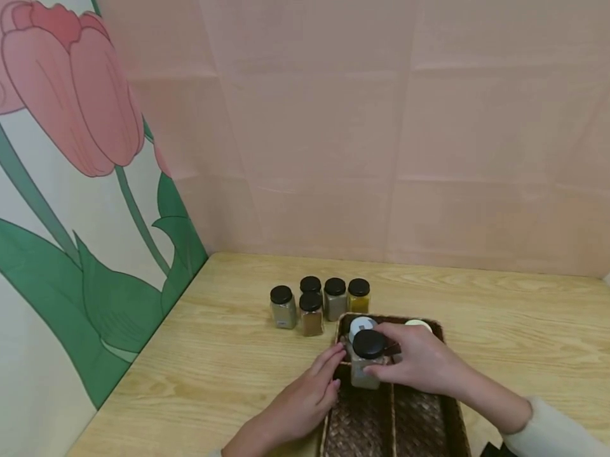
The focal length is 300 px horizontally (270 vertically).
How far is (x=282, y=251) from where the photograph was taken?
83.8 cm

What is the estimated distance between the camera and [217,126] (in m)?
0.613

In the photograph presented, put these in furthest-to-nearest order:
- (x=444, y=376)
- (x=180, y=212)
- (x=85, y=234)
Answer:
(x=180, y=212) > (x=85, y=234) > (x=444, y=376)

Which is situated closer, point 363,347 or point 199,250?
point 363,347

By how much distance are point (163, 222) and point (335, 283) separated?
1.328 ft

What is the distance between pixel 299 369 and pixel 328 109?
53.8cm

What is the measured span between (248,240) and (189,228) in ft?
0.499

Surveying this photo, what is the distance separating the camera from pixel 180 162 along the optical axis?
68.5 cm

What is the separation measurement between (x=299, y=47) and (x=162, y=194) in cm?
43.2

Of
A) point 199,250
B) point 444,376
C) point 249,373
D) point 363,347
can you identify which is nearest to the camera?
point 444,376

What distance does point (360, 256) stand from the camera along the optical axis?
800 millimetres

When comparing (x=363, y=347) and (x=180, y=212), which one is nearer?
(x=363, y=347)

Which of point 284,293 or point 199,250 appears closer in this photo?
point 284,293

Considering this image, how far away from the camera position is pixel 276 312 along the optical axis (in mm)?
617

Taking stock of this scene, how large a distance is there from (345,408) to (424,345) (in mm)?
241

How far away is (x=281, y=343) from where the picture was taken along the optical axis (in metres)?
0.618

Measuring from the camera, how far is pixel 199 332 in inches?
26.04

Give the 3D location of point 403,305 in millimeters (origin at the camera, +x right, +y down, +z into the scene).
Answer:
(225, 194, 675)

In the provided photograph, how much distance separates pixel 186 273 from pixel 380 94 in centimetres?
63.3

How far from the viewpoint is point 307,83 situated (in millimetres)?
528

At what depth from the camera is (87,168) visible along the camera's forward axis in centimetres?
49.9

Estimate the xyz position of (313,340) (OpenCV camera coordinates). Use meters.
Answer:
(0.018, 0.252, 0.615)

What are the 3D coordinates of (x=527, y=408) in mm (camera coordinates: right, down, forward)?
(238, 213, 307)
